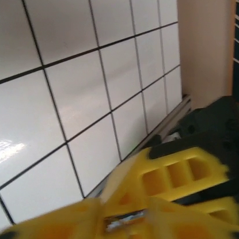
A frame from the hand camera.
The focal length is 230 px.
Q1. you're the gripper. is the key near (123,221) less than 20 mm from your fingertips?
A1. yes

